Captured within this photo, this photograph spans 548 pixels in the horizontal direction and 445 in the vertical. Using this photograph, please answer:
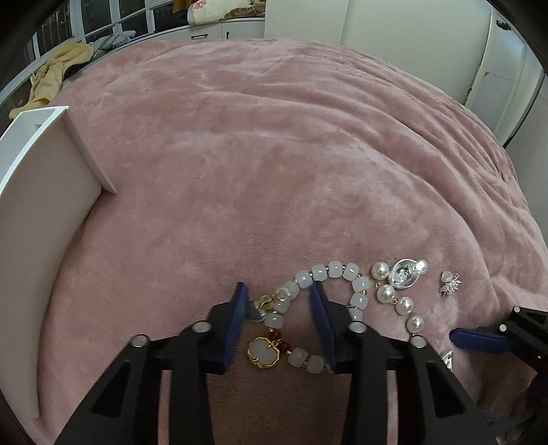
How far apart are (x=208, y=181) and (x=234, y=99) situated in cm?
13.0

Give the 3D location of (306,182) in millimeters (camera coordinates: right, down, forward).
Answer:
(21, -37, 143)

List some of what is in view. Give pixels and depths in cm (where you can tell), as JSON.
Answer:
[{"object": "pink blanket", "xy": [274, 137], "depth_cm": 16.7}, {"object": "pearl strand", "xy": [399, 301]}, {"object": "pale bead bracelet", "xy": [322, 274]}, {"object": "silver shell earring", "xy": [404, 274], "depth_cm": 11.3}, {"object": "white open box", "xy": [44, 191]}, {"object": "gold flower charm", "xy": [263, 352], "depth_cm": 9.6}]

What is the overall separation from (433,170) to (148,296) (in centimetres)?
26.2

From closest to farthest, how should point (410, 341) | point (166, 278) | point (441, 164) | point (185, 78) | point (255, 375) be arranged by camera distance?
1. point (410, 341)
2. point (255, 375)
3. point (166, 278)
4. point (441, 164)
5. point (185, 78)

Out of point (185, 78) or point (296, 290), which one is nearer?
point (296, 290)

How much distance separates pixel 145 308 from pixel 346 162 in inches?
6.90

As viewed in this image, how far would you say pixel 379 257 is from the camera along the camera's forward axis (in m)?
0.121

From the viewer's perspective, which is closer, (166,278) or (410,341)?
(410,341)

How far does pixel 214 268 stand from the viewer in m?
0.115

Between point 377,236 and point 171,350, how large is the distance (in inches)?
5.12

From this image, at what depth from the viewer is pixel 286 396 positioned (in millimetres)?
84

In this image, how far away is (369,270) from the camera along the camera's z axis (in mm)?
117

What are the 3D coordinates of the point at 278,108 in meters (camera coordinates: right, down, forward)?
(0.002, -0.133, 0.191)

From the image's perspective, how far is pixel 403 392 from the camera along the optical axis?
1.96 inches

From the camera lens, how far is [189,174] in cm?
14.5

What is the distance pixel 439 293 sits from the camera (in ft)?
0.362

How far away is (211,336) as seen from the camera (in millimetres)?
72
